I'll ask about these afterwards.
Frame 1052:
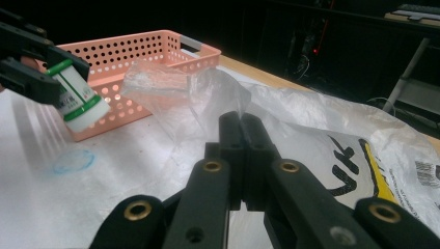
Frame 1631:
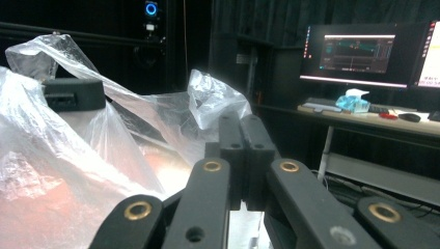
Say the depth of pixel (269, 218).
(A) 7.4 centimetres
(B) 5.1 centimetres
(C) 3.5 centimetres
A
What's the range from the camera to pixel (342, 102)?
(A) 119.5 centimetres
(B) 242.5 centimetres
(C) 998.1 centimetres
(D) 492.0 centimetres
A
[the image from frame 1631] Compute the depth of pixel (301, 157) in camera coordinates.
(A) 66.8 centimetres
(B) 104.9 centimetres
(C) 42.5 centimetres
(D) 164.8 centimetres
D
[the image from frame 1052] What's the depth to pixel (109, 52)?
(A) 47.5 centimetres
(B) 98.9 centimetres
A
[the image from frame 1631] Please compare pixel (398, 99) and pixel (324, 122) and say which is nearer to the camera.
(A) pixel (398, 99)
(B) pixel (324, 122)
B
